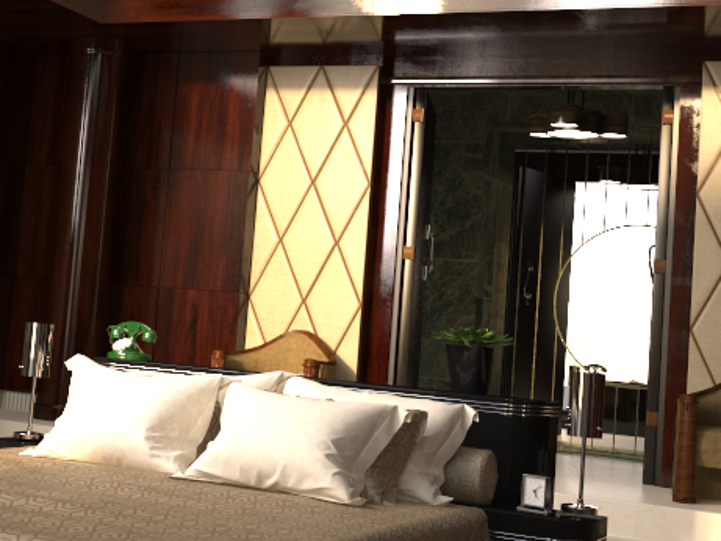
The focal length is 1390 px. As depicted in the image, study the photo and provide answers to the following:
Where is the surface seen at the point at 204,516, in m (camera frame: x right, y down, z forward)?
(-0.34, 0.53, 3.02)

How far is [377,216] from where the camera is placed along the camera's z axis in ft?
22.6

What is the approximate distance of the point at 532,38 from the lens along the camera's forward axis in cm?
628

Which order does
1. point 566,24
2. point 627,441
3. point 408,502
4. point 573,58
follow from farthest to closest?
1. point 627,441
2. point 573,58
3. point 566,24
4. point 408,502

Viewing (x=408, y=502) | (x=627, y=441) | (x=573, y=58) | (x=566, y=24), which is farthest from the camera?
(x=627, y=441)

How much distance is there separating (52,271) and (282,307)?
1.16m

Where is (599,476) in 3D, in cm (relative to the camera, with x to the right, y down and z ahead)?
(108, 94, 663)

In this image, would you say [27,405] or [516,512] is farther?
[27,405]

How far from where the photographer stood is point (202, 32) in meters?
6.56

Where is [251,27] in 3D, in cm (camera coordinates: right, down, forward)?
(-51, -113, 639)

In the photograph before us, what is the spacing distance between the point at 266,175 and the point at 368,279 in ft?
2.42

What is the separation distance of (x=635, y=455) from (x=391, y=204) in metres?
2.19

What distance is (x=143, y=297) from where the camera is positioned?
23.1 feet

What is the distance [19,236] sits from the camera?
733 centimetres

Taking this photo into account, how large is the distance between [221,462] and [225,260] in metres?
3.31

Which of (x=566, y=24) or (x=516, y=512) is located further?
(x=566, y=24)

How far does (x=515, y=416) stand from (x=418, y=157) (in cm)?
288

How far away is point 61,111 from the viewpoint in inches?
287

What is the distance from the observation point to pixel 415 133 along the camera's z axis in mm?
6880

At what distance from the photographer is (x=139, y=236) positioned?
7.08 metres

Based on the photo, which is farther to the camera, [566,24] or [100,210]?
[100,210]

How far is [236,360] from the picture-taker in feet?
21.6

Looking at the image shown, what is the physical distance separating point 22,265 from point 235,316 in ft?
4.26
